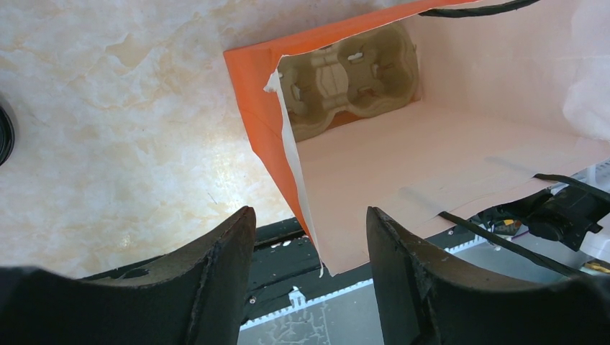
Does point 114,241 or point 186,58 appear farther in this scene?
point 114,241

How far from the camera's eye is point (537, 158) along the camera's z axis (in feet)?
0.794

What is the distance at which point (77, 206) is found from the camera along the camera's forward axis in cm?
35.2

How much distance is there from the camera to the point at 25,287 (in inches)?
1.33

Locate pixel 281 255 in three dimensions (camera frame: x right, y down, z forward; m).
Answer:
(-0.042, 0.122, 0.457)

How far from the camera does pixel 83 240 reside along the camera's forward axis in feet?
1.199

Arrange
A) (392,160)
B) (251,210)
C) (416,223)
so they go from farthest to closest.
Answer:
(392,160), (416,223), (251,210)

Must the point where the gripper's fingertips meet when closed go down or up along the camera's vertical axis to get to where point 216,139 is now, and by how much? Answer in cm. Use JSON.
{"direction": "up", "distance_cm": 6.0}

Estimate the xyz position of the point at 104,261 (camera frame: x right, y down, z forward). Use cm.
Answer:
(-25.5, 11.0, 38.1)

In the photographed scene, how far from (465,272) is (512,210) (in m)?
0.553

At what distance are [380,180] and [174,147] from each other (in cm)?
24.4

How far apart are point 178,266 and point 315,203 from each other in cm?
18.2

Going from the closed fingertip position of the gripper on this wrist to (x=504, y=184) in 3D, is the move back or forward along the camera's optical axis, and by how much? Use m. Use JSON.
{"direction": "forward", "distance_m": 0.075}

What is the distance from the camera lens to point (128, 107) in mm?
338

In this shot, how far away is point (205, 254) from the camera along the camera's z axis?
0.086m

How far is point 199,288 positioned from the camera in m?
0.075

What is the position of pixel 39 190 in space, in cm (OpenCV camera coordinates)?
(-29.6, 2.0, 33.5)

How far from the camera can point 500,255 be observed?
610 millimetres

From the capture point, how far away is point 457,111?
34.9cm

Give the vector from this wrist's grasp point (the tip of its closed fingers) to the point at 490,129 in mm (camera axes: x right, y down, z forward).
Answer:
(174, -61, 148)

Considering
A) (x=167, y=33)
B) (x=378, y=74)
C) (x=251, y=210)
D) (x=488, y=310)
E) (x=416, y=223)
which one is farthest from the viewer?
(x=378, y=74)

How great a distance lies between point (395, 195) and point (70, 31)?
34.5cm

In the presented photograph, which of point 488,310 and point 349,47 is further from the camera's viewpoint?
point 349,47

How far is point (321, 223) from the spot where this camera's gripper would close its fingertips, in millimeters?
82

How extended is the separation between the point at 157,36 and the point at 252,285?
1.127ft

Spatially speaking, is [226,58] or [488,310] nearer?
[488,310]

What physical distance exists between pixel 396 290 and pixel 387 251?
0.046 feet
